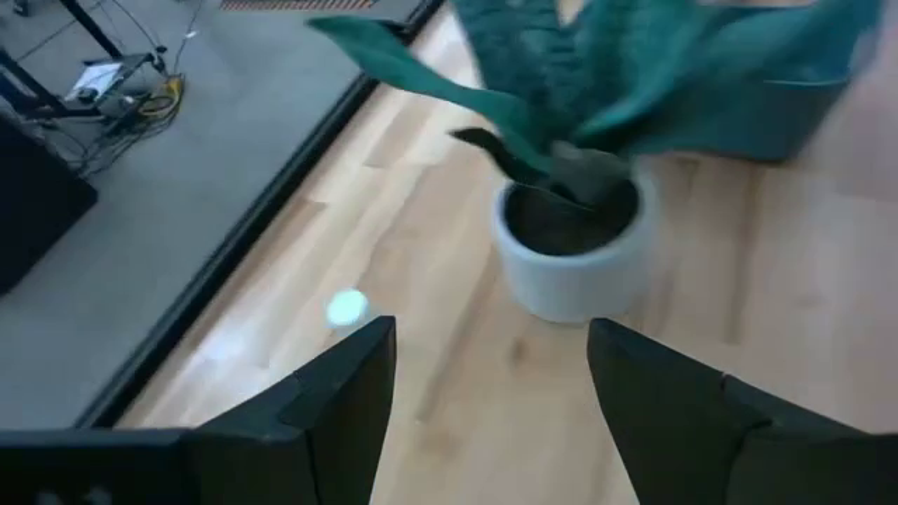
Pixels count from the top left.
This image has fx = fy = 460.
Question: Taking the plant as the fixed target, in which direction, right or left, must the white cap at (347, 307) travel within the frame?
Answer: Right.

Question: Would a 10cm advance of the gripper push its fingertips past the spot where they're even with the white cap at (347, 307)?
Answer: No.

